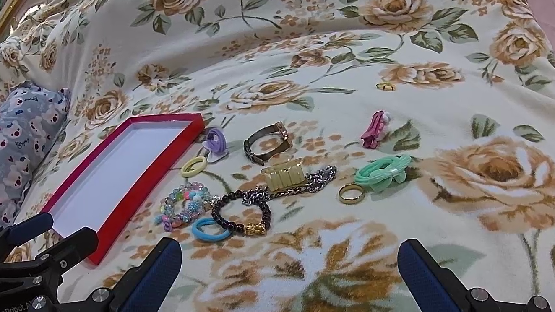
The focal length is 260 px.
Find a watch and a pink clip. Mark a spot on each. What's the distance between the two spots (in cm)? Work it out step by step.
Watch: at (258, 158), depth ≈ 29.4 cm
Pink clip: at (375, 133), depth ≈ 27.0 cm
Offset in the image plane ≈ 13.2 cm
Depth offset = 29.4 - 27.0 = 2.4 cm
Distance = sqrt(offset in the image plane^2 + depth offset^2) = sqrt(13.2^2 + 2.4^2) = 13.4 cm
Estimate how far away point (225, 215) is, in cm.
23.6
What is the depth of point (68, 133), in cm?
59.3
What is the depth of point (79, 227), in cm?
26.9
